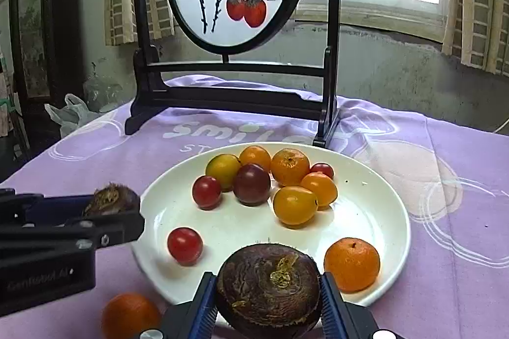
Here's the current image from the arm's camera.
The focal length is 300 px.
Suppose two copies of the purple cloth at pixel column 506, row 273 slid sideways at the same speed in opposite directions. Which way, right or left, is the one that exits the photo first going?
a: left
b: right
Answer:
b
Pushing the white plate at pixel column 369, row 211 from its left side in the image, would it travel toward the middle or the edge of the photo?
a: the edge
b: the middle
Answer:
a
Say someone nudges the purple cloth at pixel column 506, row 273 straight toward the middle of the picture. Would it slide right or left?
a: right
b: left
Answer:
b
